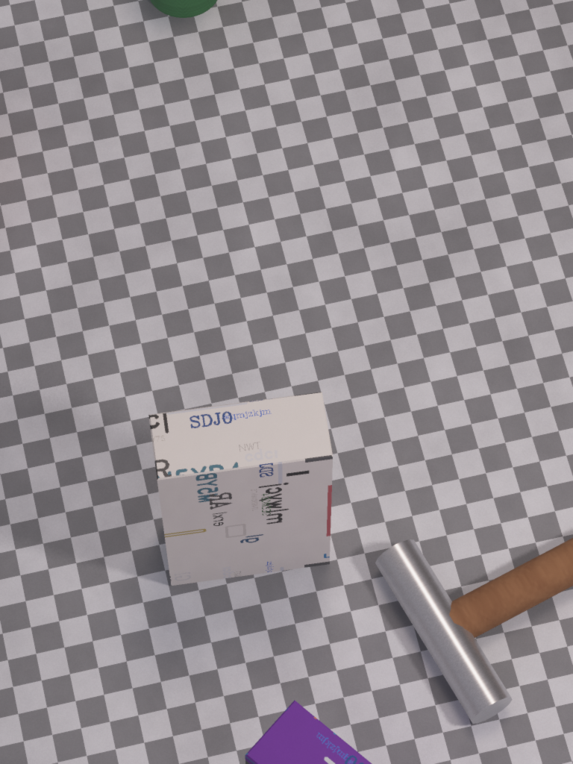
Q1. What's the camera's distance to the spot at pixel [480, 622]?
[1] 0.87 meters
[2] 1.36 meters
A1. 2

Q2. In this picture, how far from the camera is the box seen at [244, 487]?
[1] 0.90 meters
[2] 1.29 meters
[3] 0.64 meters
A2. 2

Q3. Camera-to-hammer seen at [471, 615] range?
[1] 0.90 meters
[2] 0.59 meters
[3] 2.07 meters
[4] 1.36 meters
A3. 4

Q4. Where along the depth axis is the spot at pixel [269, 391], counting from the camera?
[1] 2.57 meters
[2] 7.99 meters
[3] 4.53 meters
[4] 1.45 meters
A4. 4

Q5. What distance is the spot at pixel [304, 473] from the camera at?
[1] 0.79 meters
[2] 2.08 meters
[3] 3.38 meters
[4] 1.28 meters
A5. 4

